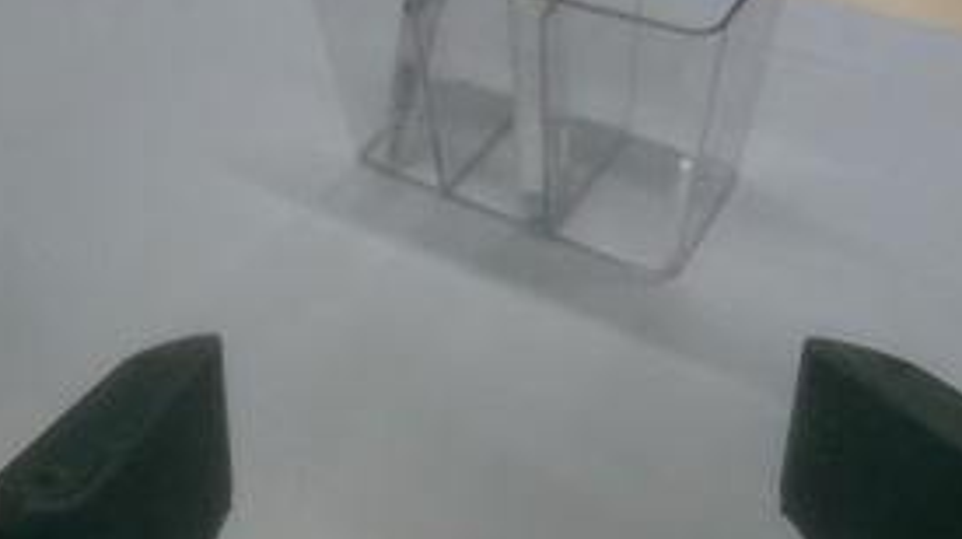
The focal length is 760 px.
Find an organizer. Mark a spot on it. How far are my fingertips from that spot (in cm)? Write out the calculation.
Where the fingertips would meet: at (496, 370), depth ~ 11.2 cm
Organizer: at (554, 103), depth ~ 20.5 cm
Forward = object depth - fingertip depth = 20.5 - 11.2 = 9.3 cm
Right of the fingertips ~ 2.3 cm
Down from the fingertips ~ -6.7 cm
Total distance = sqrt(forward**2 + right**2 + down**2) = sqrt(9.3**2 + 2.3**2 + (-6.7)**2) = 11.7 cm
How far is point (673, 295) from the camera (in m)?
0.23
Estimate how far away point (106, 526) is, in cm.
6.5
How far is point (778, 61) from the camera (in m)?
0.29
